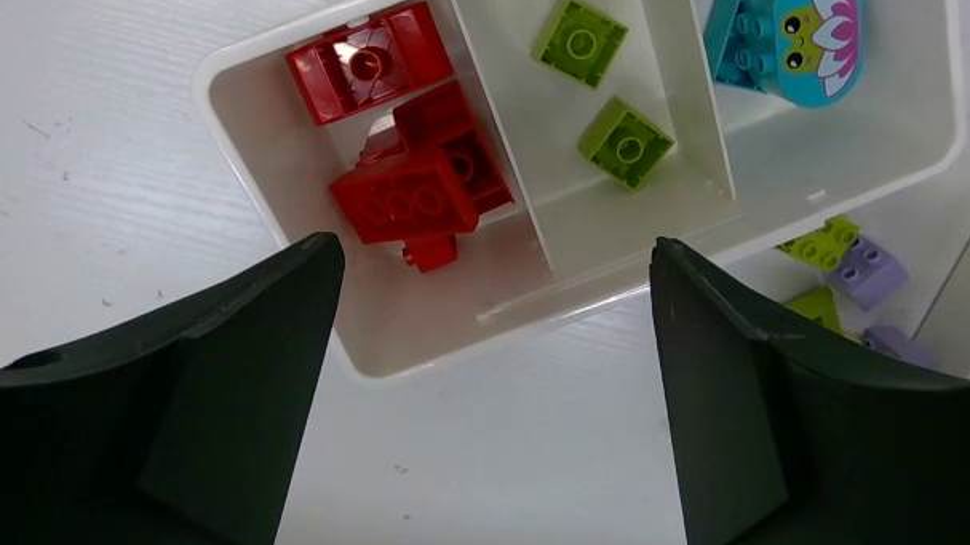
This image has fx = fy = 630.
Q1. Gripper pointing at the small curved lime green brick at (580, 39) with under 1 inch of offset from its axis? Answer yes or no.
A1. no

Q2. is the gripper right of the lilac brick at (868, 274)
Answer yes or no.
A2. no

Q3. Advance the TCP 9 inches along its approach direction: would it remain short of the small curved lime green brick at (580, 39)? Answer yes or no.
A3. no

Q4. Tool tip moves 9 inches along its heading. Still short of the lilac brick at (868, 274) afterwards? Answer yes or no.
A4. no

